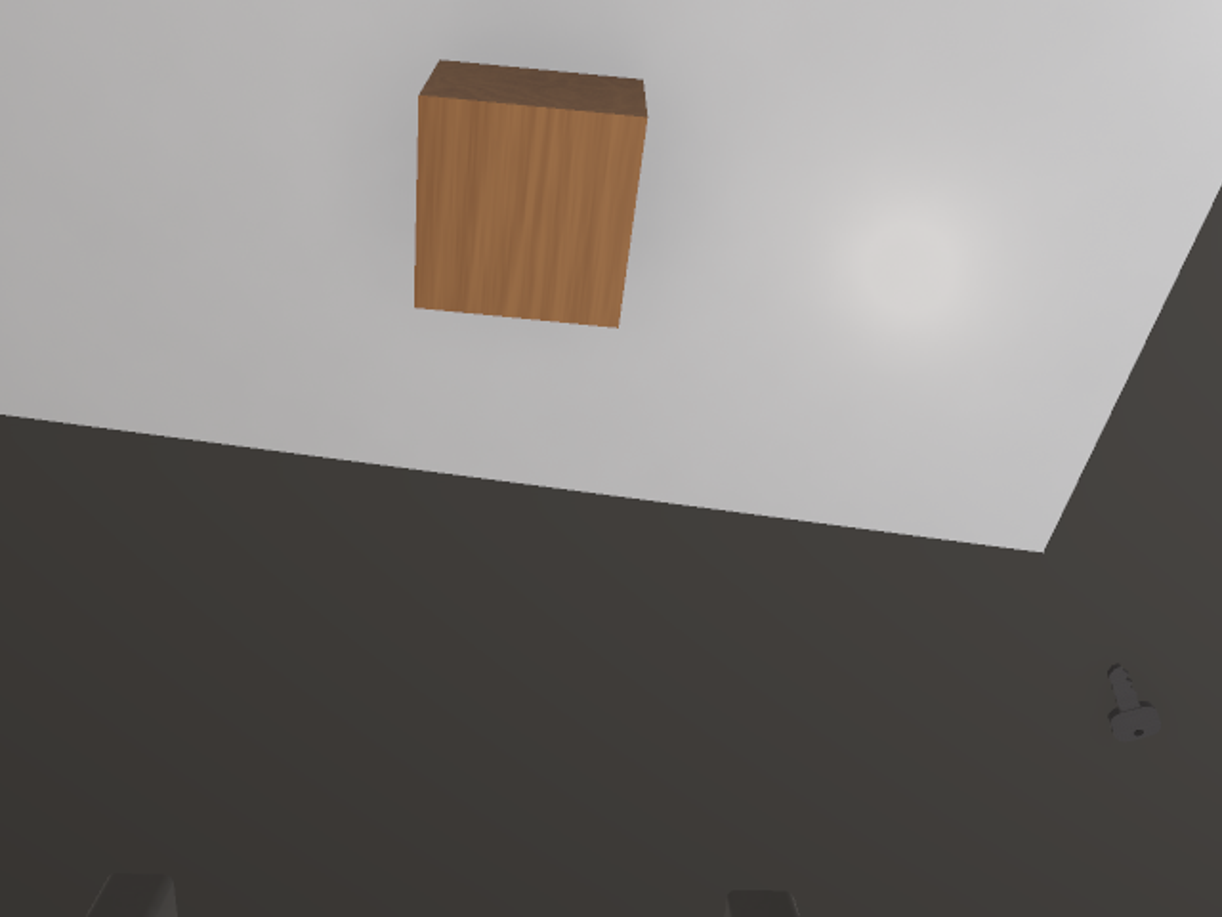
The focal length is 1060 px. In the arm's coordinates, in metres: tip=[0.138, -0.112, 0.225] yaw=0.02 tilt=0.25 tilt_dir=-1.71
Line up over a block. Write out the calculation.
Block: pixel (526, 191)
Where the gripper would land: (543, 231)
Error right in the picture: about -0.005 m
Error up in the picture: about 0.011 m
Picture right, in the arm's axes = (cos(yaw), sin(yaw)) = (cos(0.02), sin(0.02)) = (1.000, 0.020)
Picture up, in the arm's axes = (-sin(yaw), cos(yaw)) = (-0.020, 1.000)
Move = error right * picture right + error up * picture up = -0.005 * (1.000, 0.020) + 0.011 * (-0.020, 1.000) = (-0.005, 0.011) m
Target = tip + move = (0.138, -0.112) + (-0.005, 0.011) = (0.133, -0.101) m
Length of the move = sqrt((-0.005)^2 + 0.011^2) = 0.012 m
Lined up to begin with (within 0.02 m)? 0.012 < 0.02, so yes
